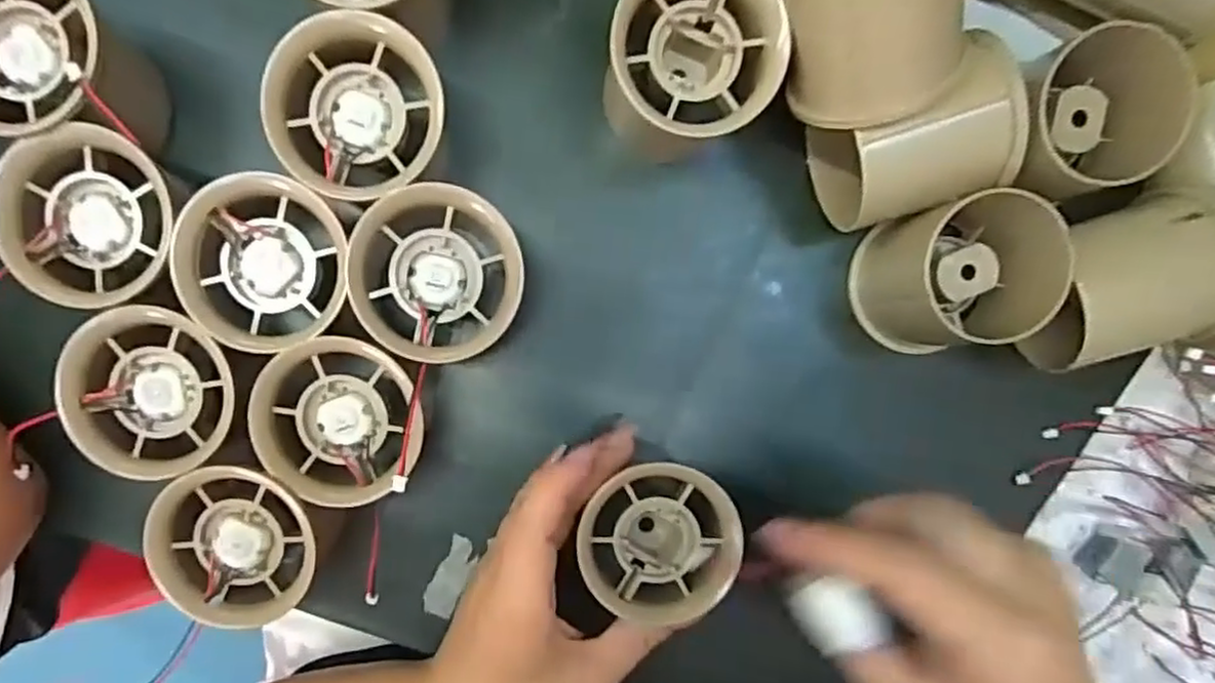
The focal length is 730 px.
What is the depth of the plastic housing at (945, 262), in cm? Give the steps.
Edge pixels: (848, 272), (1073, 272)
True span ≈ 8.3 cm
Span in the image = 1073 − 848 = 225 px
Depth = focal length × true span / span in the image = 730 × 8.3 / 225 = 26.9 cm
